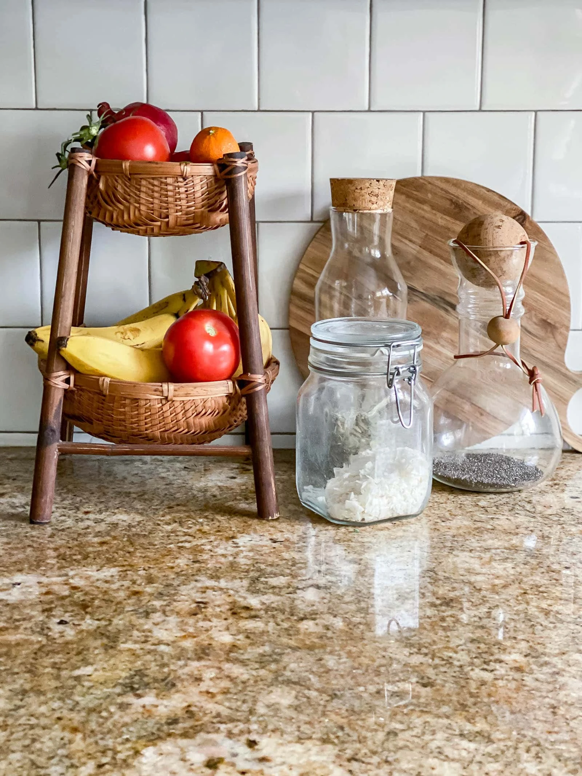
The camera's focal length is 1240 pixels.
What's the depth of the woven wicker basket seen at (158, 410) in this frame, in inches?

39.4 inches

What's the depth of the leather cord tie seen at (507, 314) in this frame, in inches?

41.3 inches

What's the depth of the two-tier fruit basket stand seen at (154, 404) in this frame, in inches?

39.3 inches

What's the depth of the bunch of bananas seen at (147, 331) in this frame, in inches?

43.3 inches

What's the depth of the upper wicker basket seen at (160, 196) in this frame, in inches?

38.4 inches

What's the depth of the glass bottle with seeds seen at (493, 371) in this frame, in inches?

42.9 inches

